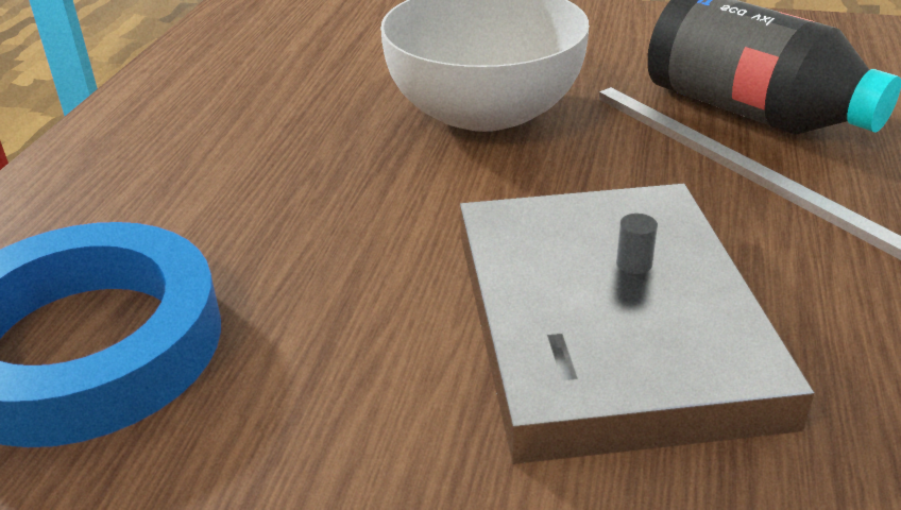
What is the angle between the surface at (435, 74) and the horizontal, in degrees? 88
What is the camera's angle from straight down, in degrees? 54
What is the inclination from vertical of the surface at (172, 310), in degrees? 90
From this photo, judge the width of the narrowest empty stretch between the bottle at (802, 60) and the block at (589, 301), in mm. 91
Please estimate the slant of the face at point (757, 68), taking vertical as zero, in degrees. 21
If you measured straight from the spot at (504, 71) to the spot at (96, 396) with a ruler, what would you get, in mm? 249
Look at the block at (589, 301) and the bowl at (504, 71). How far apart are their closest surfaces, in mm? 69
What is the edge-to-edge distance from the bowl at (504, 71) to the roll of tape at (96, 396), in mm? 151
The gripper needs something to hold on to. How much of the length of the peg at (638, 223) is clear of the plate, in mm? 20
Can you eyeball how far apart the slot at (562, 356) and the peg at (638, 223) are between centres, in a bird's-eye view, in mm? 67
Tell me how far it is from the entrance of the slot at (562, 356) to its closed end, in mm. 7
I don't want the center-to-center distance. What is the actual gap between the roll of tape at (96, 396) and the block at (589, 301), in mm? 109
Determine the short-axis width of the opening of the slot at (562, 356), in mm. 6
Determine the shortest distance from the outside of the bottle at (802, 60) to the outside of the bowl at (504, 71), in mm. 40
